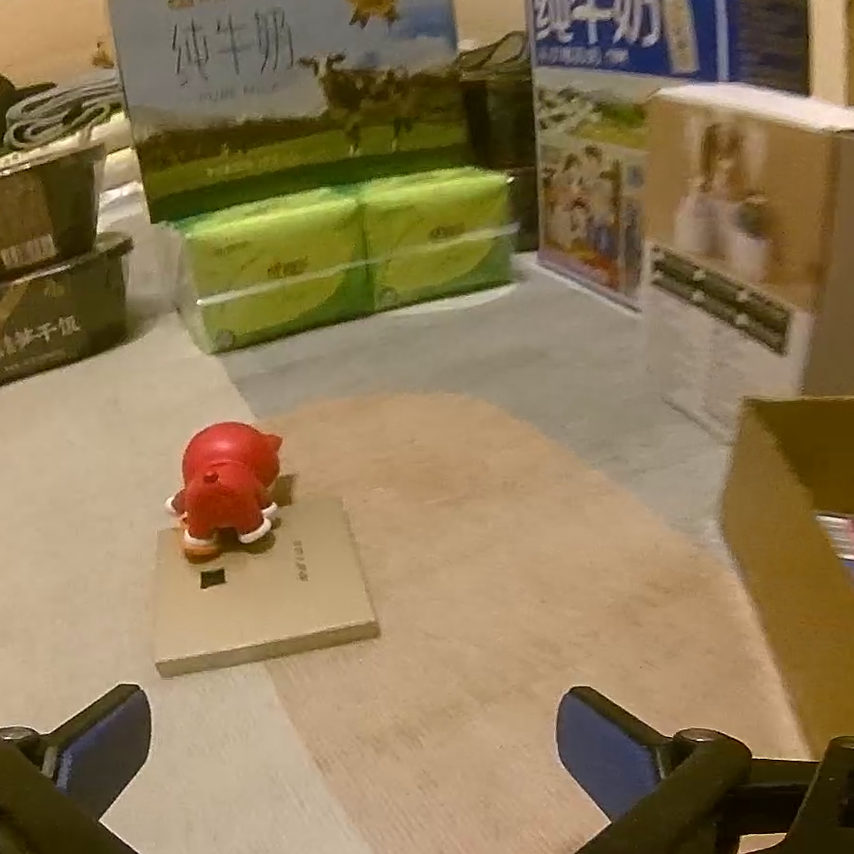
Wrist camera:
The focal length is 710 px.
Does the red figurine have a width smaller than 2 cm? nope
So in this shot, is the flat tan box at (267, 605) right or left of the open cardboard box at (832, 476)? left
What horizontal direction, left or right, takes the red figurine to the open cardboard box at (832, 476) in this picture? right
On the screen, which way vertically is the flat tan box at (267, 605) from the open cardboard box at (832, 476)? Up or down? down
